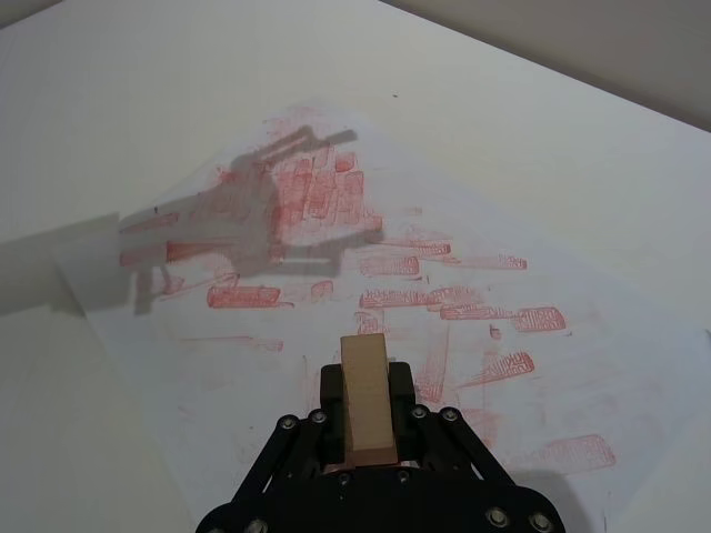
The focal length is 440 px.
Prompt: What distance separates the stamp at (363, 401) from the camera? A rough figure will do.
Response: I'd say 6in.

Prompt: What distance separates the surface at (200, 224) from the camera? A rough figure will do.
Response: I'd say 10in.

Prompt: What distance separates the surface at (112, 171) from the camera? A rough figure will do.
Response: I'd say 12in.

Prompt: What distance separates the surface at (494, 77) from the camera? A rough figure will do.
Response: I'd say 10in.

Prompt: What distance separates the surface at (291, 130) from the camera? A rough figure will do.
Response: I'd say 11in.

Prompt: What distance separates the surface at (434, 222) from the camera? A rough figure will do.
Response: I'd say 9in.

